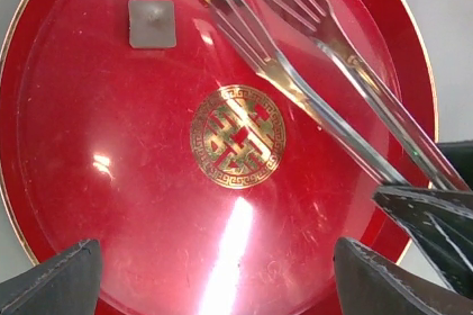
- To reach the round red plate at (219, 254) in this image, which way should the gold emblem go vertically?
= down
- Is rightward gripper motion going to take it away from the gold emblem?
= No
